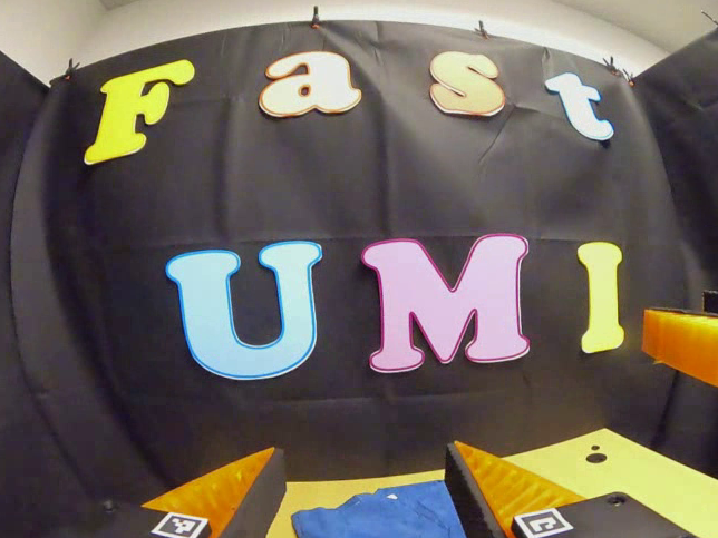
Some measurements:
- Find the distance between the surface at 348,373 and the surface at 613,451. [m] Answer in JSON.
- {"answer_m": 0.769}
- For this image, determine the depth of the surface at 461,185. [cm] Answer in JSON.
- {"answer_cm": 75.9}
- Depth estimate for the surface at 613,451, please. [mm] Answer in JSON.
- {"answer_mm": 652}
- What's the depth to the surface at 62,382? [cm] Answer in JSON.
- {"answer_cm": 63.6}
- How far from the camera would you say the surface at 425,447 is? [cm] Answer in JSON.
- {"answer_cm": 73.0}
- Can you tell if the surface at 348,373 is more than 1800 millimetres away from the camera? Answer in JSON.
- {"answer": false}
